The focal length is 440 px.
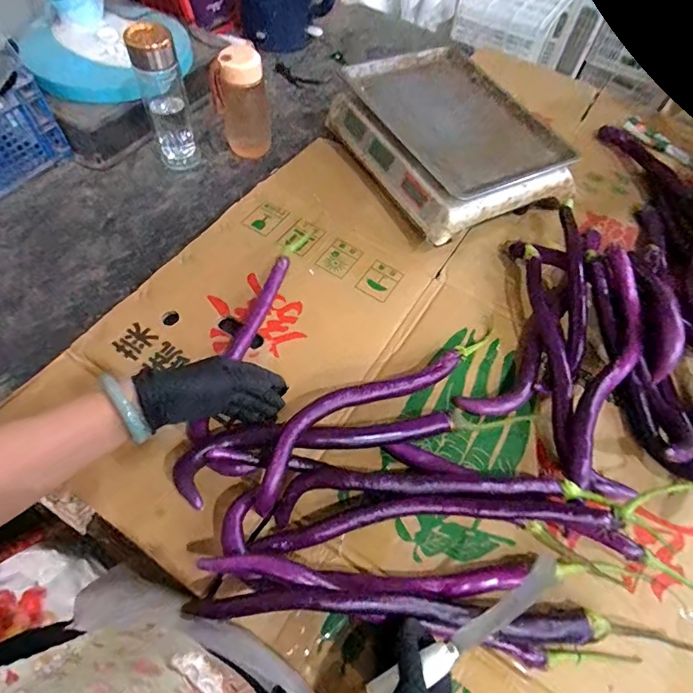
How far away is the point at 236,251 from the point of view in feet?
2.107

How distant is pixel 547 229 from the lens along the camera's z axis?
73.0 cm

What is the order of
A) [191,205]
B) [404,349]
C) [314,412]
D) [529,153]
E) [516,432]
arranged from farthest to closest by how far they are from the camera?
1. [191,205]
2. [529,153]
3. [404,349]
4. [516,432]
5. [314,412]

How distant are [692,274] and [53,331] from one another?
35.74 inches

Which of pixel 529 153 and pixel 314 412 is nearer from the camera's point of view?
pixel 314 412

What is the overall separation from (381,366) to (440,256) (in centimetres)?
20.9

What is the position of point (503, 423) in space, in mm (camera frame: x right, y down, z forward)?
(187, 91, 523)

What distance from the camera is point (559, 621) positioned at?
0.408 meters

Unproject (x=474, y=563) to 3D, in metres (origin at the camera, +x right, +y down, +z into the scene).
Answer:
(0.133, 0.224, 0.454)

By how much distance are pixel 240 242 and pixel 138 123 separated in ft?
1.042

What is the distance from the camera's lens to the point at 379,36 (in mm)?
993

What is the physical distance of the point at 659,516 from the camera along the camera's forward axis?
0.488 meters

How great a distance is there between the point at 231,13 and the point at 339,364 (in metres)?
0.837

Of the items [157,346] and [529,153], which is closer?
[157,346]

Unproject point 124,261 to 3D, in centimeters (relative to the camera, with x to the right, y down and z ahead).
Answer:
(-33.1, -12.7, 65.6)

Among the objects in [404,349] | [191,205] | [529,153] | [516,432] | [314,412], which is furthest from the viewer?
[191,205]

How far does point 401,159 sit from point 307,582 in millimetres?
567

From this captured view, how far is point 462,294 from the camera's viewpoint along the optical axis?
2.077 feet

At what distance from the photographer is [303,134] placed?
803 mm

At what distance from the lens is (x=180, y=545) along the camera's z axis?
0.450 meters

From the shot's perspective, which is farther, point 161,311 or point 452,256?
point 452,256

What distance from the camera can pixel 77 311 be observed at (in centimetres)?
60.2

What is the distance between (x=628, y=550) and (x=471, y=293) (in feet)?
1.173
